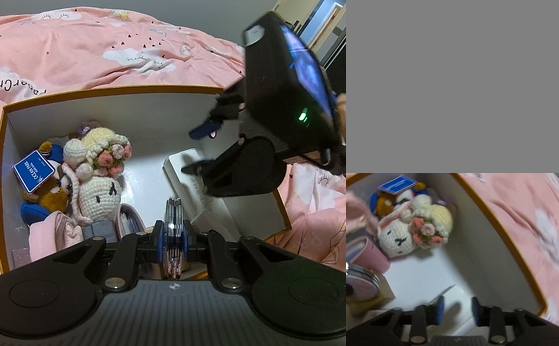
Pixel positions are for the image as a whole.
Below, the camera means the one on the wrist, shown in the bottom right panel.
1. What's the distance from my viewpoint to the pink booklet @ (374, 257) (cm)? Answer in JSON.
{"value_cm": 15.4}
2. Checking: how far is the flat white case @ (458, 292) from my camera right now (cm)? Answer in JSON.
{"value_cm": 21.7}
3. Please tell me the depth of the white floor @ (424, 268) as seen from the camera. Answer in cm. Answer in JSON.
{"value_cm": 22.0}
